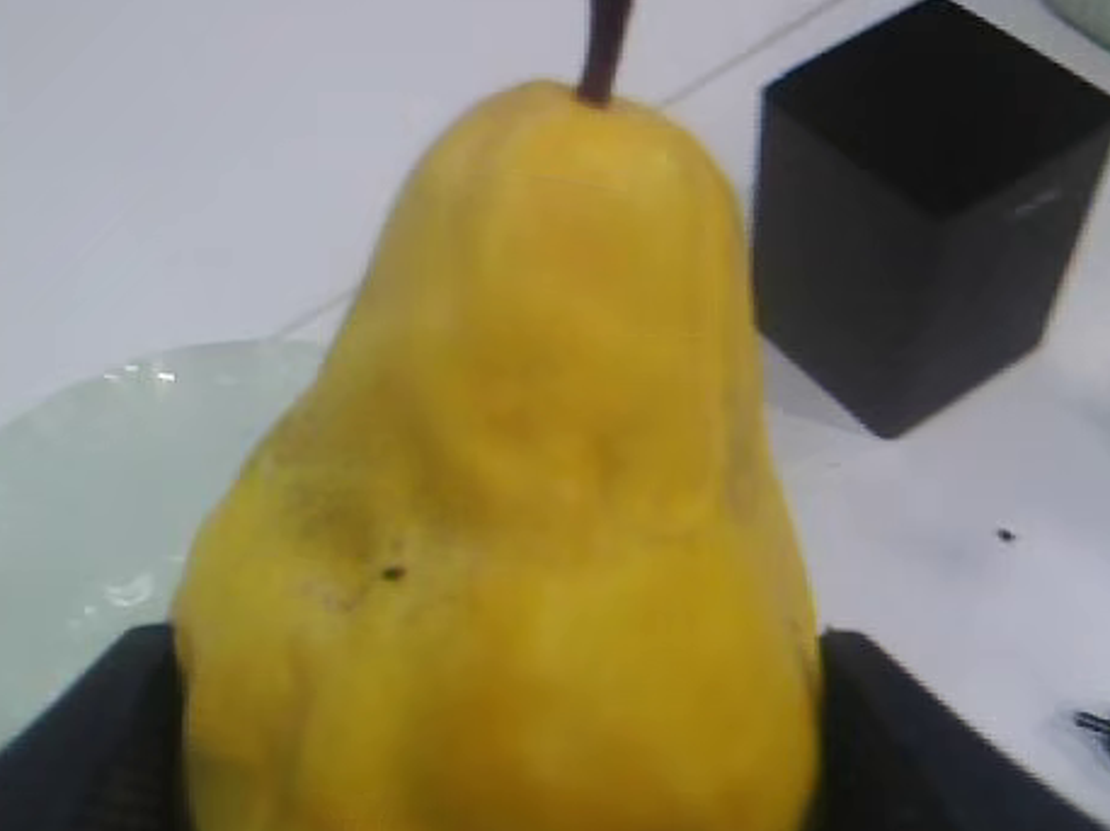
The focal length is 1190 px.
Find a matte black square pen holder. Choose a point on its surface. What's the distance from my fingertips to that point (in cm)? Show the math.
Where the fingertips would meet: pixel (496, 714), depth ~ 12.0 cm
Matte black square pen holder: pixel (934, 156), depth ~ 33.1 cm
Ahead = object depth - fingertip depth = 33.1 - 12.0 = 21.1 cm
Right of the fingertips ~ 12.5 cm
Down from the fingertips ~ -9.9 cm
Straight-line distance = sqrt(ahead**2 + right**2 + down**2) = sqrt(21.1**2 + 12.5**2 + (-9.9)**2) = 26.4 cm
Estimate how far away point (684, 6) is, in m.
0.547
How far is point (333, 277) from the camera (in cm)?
47.4
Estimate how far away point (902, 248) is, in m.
0.334
